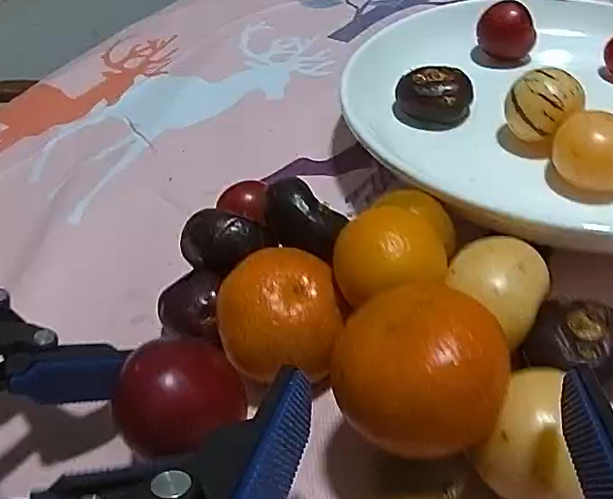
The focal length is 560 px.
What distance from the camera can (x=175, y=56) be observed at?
16.60 inches

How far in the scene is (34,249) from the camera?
273mm

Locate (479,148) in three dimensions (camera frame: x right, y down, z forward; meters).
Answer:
(0.085, -0.050, 0.266)

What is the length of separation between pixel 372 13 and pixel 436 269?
35.0 centimetres

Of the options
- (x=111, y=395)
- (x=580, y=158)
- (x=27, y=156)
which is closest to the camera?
(x=111, y=395)

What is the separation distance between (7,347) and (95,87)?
0.306m

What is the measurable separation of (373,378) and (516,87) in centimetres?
18.5

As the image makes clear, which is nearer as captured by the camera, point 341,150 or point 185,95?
point 341,150

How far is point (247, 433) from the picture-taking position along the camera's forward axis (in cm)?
9.9

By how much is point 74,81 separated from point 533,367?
1.353ft

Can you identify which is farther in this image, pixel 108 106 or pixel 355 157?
pixel 108 106

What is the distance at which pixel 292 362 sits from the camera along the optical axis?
0.172 metres

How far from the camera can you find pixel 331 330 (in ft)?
0.576

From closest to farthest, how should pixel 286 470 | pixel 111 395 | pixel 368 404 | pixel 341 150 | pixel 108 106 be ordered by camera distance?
pixel 286 470 < pixel 368 404 < pixel 111 395 < pixel 341 150 < pixel 108 106

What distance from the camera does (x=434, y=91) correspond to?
0.274m

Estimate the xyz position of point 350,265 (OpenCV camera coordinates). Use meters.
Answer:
(0.014, 0.005, 0.173)

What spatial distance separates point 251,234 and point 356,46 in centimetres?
24.8

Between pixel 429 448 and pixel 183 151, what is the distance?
0.240 metres

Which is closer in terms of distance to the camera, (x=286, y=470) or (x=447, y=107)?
(x=286, y=470)

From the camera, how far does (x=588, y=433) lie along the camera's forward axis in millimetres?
91

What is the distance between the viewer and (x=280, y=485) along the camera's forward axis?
0.333ft

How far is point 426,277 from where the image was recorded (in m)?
0.165

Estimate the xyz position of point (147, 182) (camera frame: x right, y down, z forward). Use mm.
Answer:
(-89, -36, 301)
